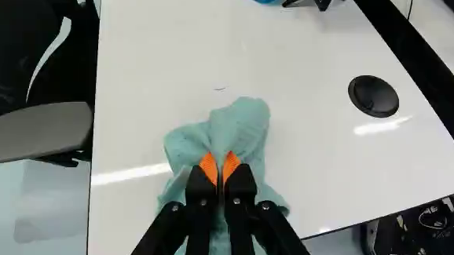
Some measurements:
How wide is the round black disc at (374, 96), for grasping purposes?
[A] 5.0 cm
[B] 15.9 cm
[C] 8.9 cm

[C] 8.9 cm

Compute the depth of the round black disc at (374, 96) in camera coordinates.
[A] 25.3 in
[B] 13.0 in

[B] 13.0 in

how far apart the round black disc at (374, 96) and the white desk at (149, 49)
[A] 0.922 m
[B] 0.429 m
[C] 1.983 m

[B] 0.429 m

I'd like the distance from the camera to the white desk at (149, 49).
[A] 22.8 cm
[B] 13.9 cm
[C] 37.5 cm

[C] 37.5 cm

